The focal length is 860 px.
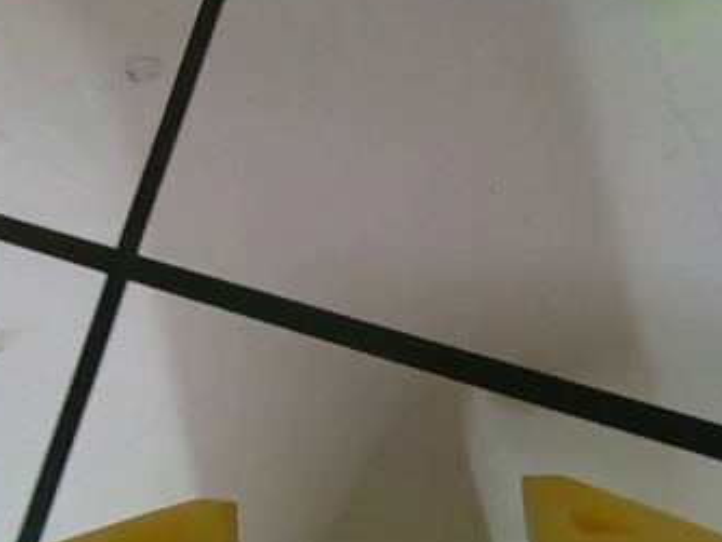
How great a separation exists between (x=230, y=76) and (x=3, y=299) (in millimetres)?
49

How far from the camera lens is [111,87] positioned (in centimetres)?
13.2

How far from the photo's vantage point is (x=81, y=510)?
12.1 centimetres

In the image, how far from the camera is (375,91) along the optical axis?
0.392 feet

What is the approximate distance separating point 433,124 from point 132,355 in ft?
0.177

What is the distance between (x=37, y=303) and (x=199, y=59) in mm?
45

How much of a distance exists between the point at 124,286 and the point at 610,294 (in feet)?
0.225

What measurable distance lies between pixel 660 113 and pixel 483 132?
23mm

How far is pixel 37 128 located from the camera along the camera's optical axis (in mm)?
135

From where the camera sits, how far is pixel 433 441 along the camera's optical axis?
109 mm

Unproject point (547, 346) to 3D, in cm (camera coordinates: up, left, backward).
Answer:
(-0.9, -2.3, -10.7)

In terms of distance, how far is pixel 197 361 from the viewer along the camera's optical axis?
120 millimetres

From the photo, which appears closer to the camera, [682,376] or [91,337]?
[682,376]

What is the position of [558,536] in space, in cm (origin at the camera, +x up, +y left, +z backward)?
(-2.4, -1.8, -7.8)

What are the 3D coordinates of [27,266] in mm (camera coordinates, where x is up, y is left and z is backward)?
(1, 52, -131)

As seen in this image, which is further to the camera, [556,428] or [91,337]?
[91,337]

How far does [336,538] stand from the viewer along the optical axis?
11.0cm

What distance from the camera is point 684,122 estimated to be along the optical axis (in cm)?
10.7

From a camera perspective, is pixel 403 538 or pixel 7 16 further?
pixel 7 16

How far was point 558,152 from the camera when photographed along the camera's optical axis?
111 millimetres

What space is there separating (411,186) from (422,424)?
31 millimetres
